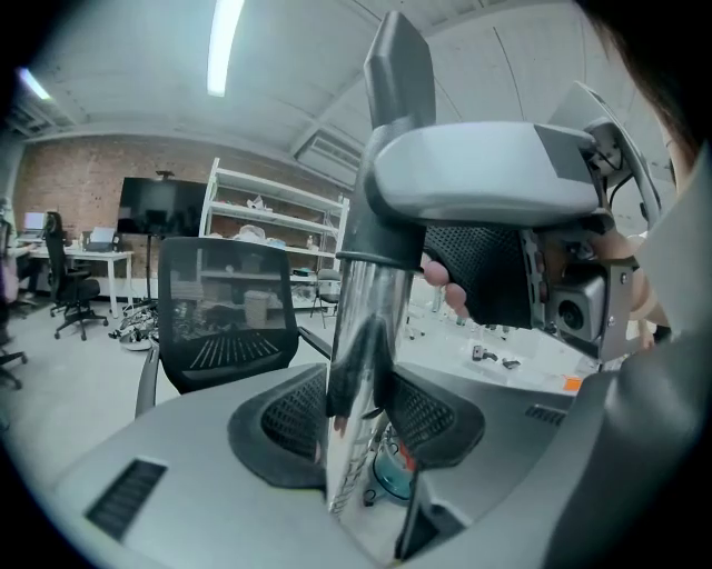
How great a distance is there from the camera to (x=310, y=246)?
2.728 m

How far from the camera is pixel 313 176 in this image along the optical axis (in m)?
3.081

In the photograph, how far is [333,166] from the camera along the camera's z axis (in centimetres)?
278.6

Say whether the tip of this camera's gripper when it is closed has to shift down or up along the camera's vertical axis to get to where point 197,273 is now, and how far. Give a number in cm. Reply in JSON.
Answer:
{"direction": "up", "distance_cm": 8.6}

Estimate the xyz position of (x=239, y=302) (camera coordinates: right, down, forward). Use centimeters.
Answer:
(-43.2, 7.4, 56.3)

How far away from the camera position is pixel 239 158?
7.118 ft

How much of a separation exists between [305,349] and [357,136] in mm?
3276

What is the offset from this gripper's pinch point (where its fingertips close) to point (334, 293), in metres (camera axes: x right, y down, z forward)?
(-0.381, 0.142, 2.957)

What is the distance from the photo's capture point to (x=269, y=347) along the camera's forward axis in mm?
611

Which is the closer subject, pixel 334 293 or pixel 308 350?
pixel 308 350

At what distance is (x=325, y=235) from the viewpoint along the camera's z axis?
3.458 meters

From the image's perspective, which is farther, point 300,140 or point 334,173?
point 334,173

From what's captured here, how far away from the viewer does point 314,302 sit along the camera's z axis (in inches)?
112.49

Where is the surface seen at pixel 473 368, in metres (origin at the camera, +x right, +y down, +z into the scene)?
(0.965, 0.695, 1.128)

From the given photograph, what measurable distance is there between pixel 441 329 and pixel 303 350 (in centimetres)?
272.3

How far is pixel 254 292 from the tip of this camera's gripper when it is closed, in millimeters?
640

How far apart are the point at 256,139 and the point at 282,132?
57.8cm

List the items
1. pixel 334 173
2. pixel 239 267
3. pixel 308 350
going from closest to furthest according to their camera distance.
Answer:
pixel 239 267
pixel 308 350
pixel 334 173

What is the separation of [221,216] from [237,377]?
2784 millimetres

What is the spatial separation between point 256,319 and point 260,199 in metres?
2.397

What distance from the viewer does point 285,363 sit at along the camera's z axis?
689 mm

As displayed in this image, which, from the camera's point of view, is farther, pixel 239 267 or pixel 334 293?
pixel 334 293

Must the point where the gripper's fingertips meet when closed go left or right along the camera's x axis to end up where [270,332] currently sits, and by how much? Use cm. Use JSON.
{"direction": "left", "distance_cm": 34.0}

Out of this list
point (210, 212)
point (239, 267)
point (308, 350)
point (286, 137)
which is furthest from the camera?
point (286, 137)

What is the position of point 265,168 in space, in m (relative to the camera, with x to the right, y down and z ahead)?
(-1.601, -2.068, 2.486)

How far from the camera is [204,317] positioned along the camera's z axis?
0.454 metres

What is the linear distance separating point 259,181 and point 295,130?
119.6 cm
